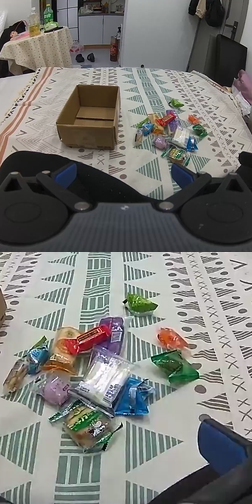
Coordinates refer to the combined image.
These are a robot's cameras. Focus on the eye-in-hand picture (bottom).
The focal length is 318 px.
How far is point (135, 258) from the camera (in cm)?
74.4
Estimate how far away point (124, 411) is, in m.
0.410
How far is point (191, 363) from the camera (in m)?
0.470
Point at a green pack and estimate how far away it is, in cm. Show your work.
Position in the image: (139, 303)
Edges: (126, 298), (152, 311)
Size in the image = √((152 − 126)² + (311 − 298)²) = 29 px
Physical size ≈ 5.2 cm
Depth = focal length × physical size ÷ size in the image = 318 × 5.2 ÷ 29 = 57.0 cm
